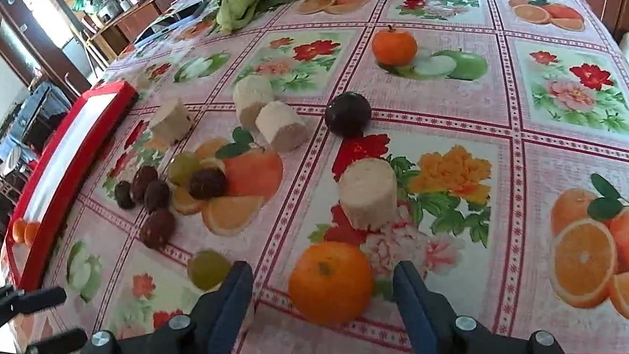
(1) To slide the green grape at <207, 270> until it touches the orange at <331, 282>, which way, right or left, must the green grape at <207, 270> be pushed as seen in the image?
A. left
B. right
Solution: B
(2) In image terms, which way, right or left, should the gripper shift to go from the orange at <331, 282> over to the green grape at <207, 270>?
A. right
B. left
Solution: B
